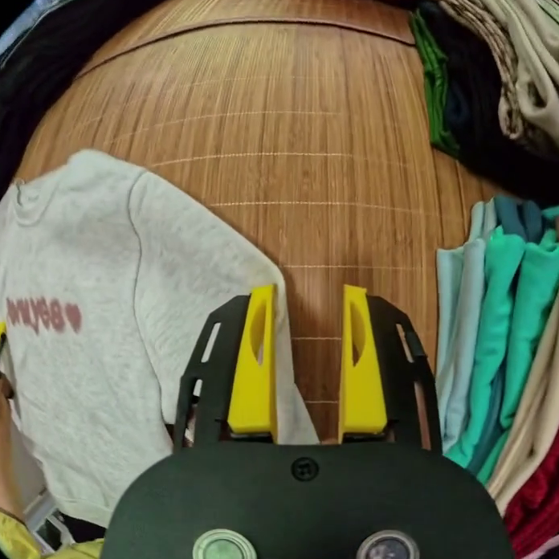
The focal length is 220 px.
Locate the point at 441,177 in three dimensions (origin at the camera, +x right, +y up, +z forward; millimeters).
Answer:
(193, 131, 214)

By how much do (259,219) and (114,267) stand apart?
17.4cm

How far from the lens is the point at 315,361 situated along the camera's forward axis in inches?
8.61

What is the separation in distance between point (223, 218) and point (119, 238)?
0.126 meters

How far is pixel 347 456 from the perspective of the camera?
42 millimetres

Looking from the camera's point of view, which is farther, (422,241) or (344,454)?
(422,241)

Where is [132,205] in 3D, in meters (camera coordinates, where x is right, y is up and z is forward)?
(-0.163, 0.083, 0.215)

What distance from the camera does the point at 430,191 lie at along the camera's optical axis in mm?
215

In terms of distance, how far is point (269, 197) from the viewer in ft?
0.737

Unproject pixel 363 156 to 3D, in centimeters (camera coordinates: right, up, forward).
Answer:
(9.0, 14.0, 22.0)

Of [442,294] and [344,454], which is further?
[442,294]

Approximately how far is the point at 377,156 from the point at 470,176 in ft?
0.459

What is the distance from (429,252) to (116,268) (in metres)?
0.353

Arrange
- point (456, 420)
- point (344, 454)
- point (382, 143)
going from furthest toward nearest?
1. point (382, 143)
2. point (456, 420)
3. point (344, 454)

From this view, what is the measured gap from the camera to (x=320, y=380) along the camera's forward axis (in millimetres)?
218

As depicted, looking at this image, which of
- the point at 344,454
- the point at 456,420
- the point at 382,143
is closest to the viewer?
the point at 344,454

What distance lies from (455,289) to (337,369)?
15.8 centimetres

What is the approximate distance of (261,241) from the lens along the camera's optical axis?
22.4 cm

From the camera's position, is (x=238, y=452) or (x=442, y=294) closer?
(x=238, y=452)

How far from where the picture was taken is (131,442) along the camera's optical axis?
0.700 feet

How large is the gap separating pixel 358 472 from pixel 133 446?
12.96 inches

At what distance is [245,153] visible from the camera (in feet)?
0.743

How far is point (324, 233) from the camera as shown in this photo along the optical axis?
0.726 feet
